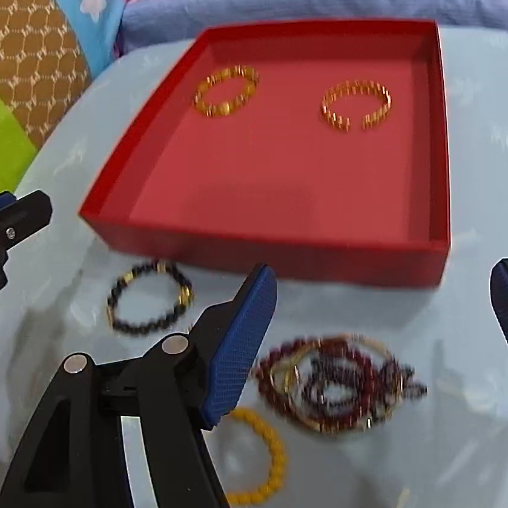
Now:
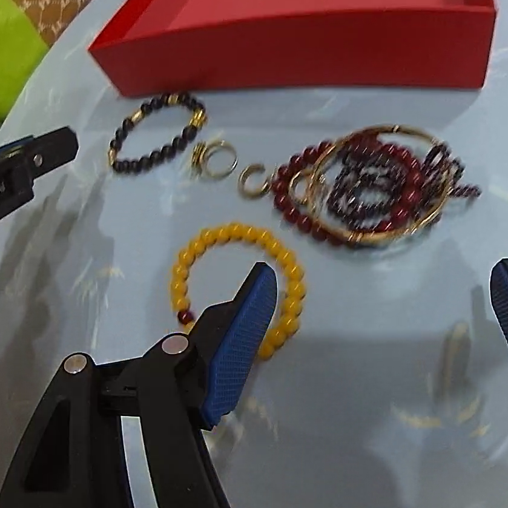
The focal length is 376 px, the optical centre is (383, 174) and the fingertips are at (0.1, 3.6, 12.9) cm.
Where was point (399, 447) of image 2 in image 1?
out of view
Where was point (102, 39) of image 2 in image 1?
[89, 206]
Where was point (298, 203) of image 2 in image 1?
[278, 390]
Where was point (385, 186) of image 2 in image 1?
[348, 385]
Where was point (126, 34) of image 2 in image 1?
[109, 203]
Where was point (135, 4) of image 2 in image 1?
[118, 160]
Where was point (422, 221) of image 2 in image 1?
[379, 416]
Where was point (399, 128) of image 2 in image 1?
[360, 339]
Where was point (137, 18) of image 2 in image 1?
[118, 175]
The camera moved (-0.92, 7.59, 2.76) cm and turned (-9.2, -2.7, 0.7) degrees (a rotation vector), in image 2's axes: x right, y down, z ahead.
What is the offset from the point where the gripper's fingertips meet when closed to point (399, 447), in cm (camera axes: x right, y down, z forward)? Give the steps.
Match in image 1: out of view, so can't triangulate
Depth ≈ 11.1 cm
Right of the camera ≈ 0.6 cm
Down from the camera ≈ 10.0 cm
Offset = (right, down, depth) - fingertips = (0.6, 10.0, 11.1) - (0.1, 3.6, 12.9) = (0.5, 6.4, -1.8) cm
Between the fingers? no
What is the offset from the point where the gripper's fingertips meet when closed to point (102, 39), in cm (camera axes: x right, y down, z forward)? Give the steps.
Match in image 1: (89, 206)
Lens distortion: too large to triangulate
Depth ≈ 18.4 cm
Right of the camera ≈ -18.5 cm
Down from the camera ≈ -8.9 cm
Offset = (right, down, depth) - fingertips = (-18.5, -8.9, 18.4) - (0.1, 3.6, 12.9) = (-18.6, -12.5, 5.5) cm
Between the fingers? no
